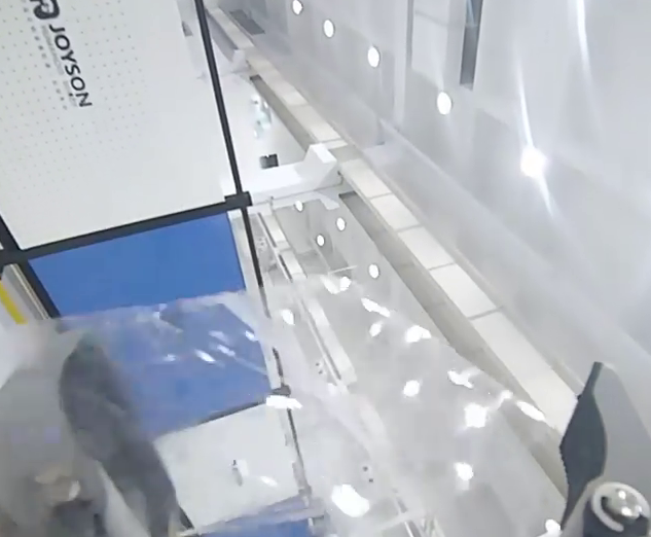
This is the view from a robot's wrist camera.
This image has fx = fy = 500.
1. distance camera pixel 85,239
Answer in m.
About 2.324 m
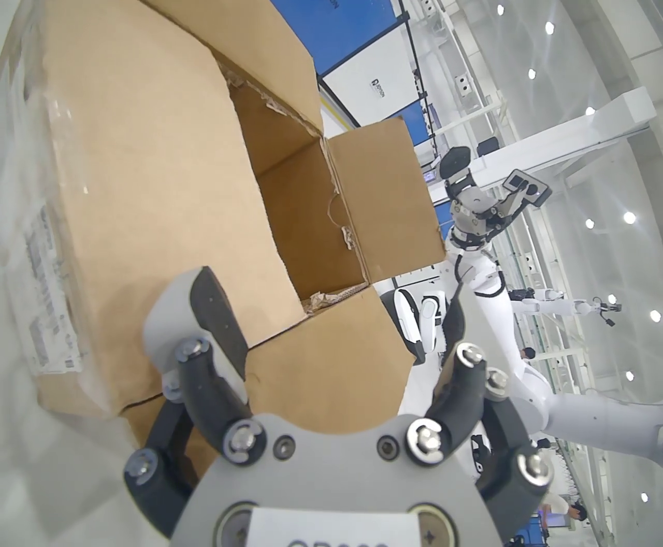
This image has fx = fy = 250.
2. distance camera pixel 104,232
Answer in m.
About 0.096 m
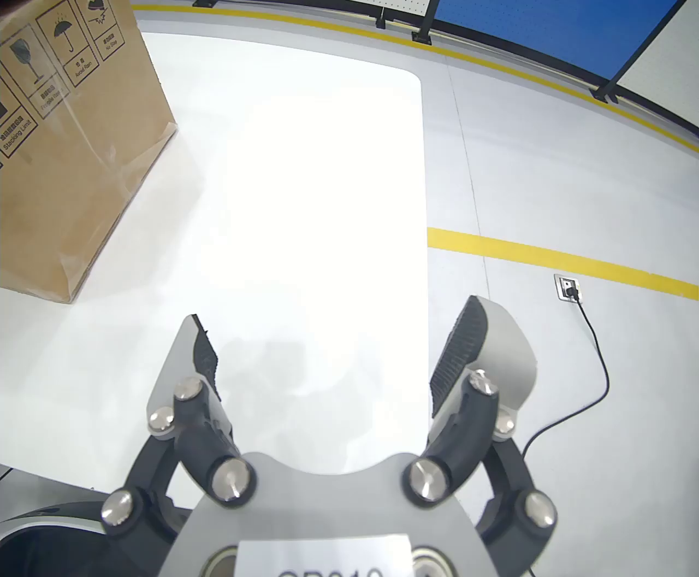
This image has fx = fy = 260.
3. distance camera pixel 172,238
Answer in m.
About 0.254 m
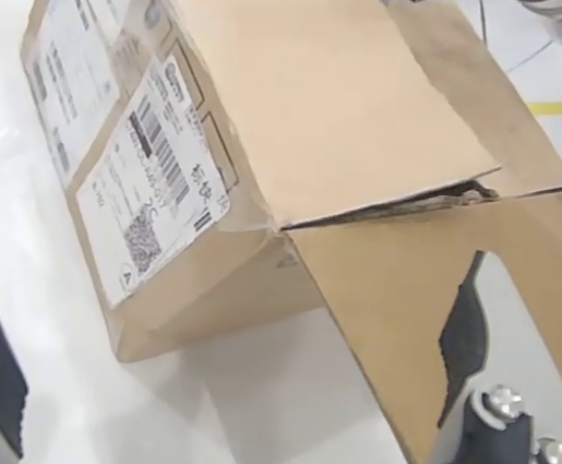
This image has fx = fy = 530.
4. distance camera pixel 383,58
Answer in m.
About 0.267 m
